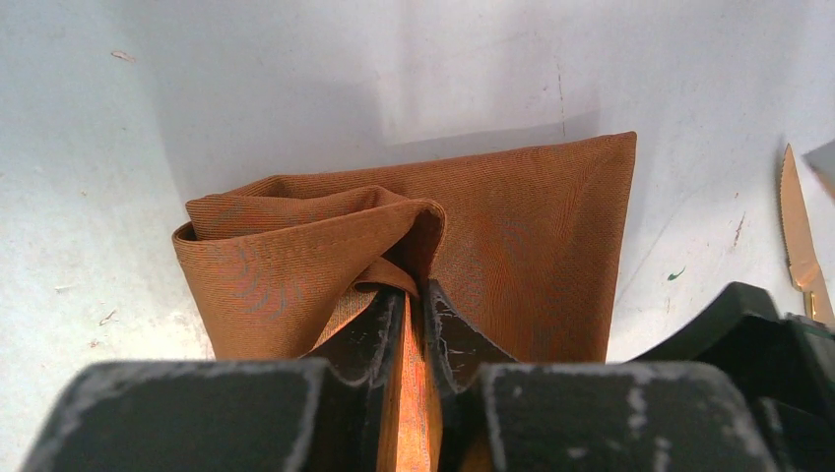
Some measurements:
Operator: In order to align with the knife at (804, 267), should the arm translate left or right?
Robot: Right
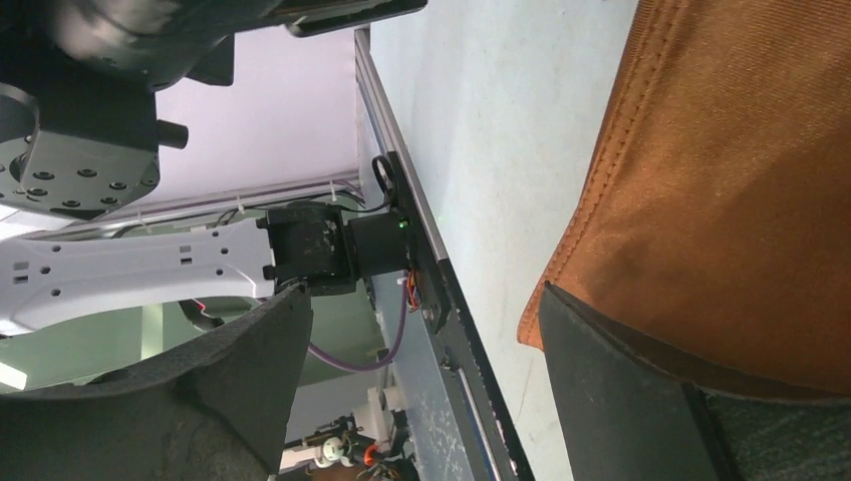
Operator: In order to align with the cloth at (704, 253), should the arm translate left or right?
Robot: Right
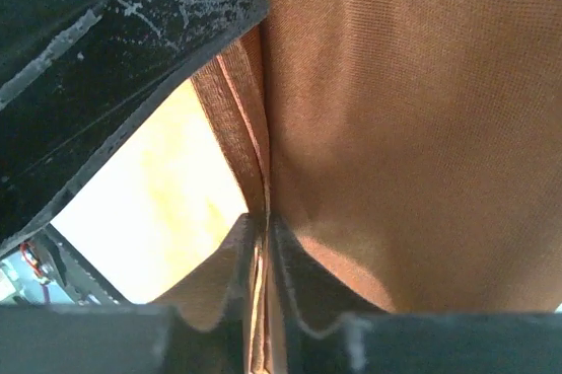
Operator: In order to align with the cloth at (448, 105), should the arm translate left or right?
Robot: Right
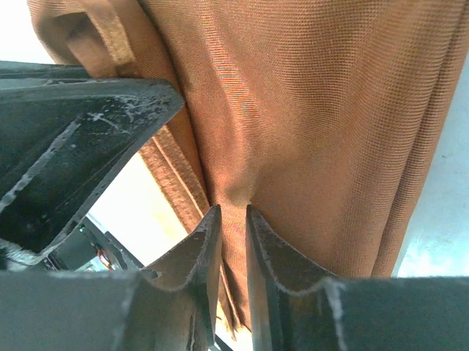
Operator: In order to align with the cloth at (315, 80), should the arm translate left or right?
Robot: Right
